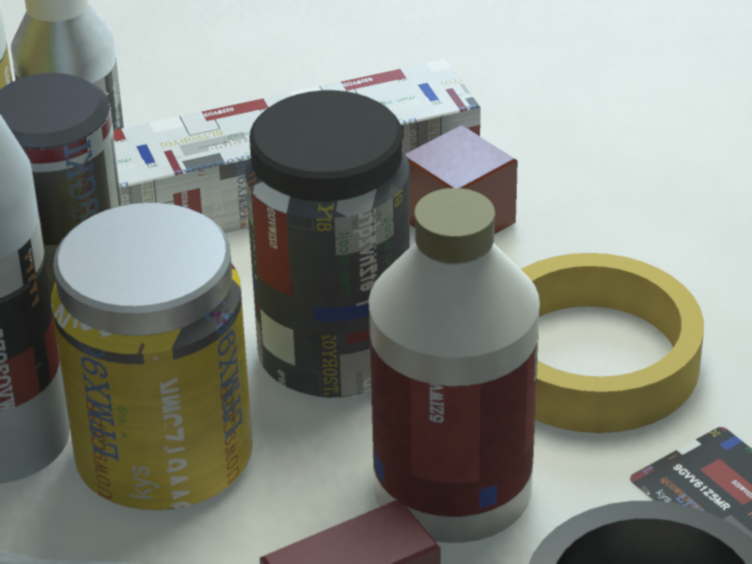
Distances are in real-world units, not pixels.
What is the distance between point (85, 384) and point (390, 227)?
143mm

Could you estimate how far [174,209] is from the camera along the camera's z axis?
843 millimetres

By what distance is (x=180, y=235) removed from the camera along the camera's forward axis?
83.0cm

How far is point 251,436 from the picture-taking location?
0.881 metres

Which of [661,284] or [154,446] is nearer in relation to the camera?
[154,446]

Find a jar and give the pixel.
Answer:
(322, 234)

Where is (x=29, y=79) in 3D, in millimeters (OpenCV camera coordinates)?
(-146, -85, 877)

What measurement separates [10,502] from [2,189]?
0.147m

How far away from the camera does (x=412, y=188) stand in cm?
99.8

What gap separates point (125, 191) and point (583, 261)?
21.6cm

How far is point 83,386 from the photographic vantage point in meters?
0.827

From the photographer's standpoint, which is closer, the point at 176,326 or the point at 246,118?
the point at 176,326

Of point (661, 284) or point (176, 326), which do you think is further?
point (661, 284)

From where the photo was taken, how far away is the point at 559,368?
36.64 inches

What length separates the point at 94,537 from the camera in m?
0.854

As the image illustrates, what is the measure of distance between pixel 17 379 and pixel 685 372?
28.4 centimetres

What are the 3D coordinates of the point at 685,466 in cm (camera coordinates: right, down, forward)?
(13.0, 7.8, 87.9)

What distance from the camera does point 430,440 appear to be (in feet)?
2.672
